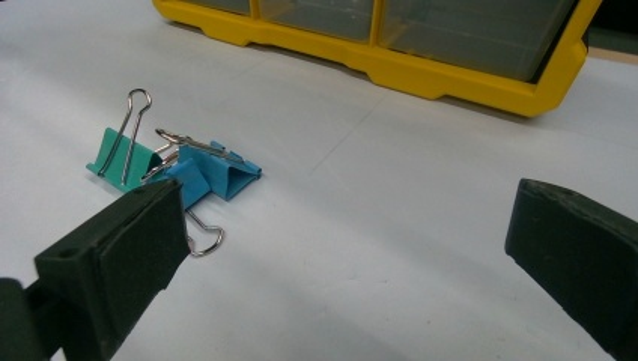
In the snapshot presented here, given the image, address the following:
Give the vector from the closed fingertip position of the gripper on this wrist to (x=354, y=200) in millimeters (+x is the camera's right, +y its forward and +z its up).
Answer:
(11, 67, -5)

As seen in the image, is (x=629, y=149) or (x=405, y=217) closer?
(x=405, y=217)

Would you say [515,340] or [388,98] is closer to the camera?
[515,340]

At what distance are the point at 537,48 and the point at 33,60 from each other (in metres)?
0.408

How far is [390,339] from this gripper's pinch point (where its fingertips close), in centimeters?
6.0

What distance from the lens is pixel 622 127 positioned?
0.232 m

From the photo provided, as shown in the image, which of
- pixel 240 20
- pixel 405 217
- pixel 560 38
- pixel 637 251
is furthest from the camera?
pixel 240 20

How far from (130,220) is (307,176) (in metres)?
0.131

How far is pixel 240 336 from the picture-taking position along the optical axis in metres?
0.126

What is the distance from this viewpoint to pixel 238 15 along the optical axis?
0.312 meters

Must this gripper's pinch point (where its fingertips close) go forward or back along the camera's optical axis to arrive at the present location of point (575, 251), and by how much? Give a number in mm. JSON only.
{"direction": "back", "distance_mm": 43}

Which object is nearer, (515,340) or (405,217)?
(515,340)

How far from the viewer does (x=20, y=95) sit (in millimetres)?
250

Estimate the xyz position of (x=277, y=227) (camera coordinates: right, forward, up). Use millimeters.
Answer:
(-21, 165, -24)

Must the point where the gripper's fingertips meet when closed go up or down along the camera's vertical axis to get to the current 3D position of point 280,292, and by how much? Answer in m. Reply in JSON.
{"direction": "down", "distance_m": 0.041}

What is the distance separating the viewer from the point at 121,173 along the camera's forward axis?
0.174 meters

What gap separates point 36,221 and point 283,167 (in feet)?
0.420

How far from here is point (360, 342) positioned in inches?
4.95

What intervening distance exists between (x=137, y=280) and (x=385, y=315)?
0.326 feet

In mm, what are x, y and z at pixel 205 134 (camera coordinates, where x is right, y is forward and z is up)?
(-76, 219, 31)

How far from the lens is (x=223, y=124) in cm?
22.9

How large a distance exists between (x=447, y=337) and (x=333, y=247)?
0.198 ft

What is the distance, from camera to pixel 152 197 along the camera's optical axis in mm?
74

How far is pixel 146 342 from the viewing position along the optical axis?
0.405 ft

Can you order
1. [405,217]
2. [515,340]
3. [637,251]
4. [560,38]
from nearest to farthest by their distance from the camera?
[637,251], [515,340], [405,217], [560,38]

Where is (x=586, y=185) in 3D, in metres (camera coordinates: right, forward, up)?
(0.157, 0.190, -0.003)
